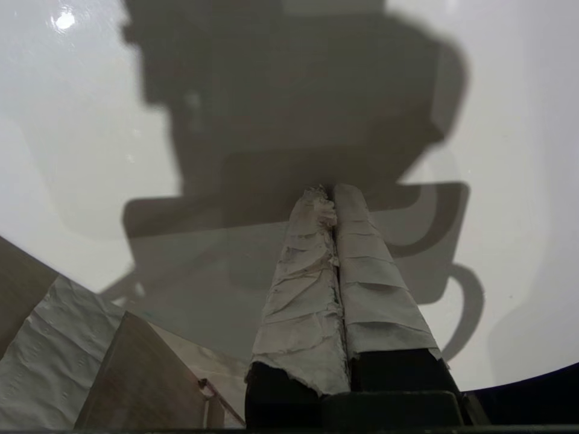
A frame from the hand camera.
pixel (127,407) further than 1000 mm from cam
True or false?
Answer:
false
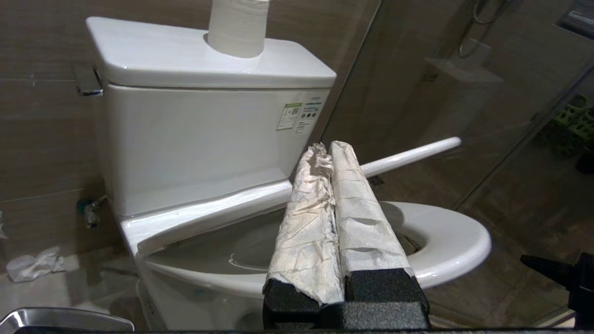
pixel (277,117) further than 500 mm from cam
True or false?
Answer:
true
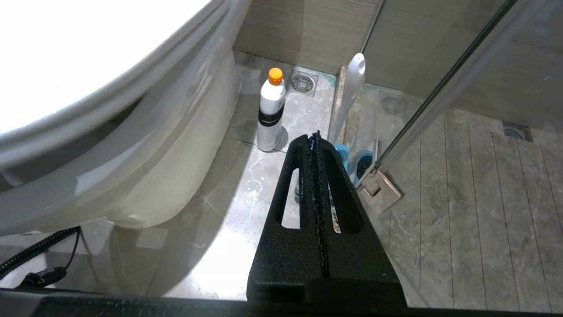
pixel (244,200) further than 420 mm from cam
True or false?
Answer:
true
